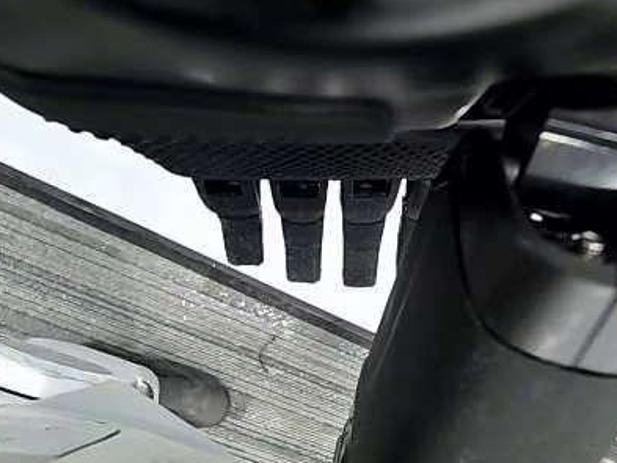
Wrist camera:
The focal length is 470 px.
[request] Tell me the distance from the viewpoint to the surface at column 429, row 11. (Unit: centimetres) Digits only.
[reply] 4.7
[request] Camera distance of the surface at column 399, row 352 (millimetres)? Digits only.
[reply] 72
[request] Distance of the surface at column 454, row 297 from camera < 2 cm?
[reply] no
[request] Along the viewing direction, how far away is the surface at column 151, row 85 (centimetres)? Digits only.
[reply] 5.6
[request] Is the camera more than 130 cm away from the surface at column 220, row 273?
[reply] no
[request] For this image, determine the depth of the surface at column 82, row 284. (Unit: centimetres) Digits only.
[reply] 58.4
